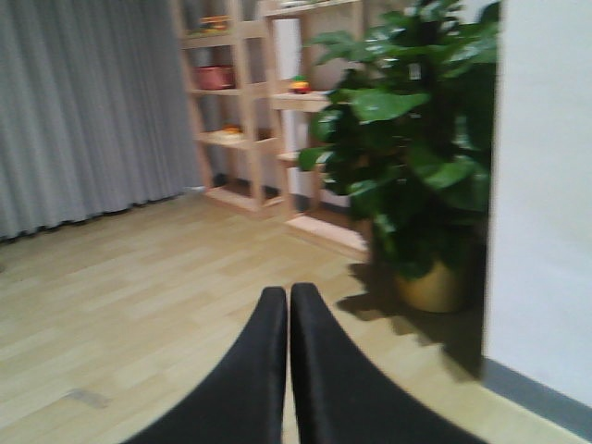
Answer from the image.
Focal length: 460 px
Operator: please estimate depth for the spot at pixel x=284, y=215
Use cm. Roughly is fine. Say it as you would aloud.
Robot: two hundred ninety-six centimetres
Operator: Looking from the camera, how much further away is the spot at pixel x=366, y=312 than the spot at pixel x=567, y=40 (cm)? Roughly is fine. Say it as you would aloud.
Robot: eighty-seven centimetres
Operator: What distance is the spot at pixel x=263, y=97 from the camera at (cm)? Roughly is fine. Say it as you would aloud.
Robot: two hundred seventy-six centimetres
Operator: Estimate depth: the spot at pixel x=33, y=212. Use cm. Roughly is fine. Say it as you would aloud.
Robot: two hundred ninety centimetres
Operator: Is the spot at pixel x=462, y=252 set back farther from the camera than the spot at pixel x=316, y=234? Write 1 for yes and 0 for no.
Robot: 0
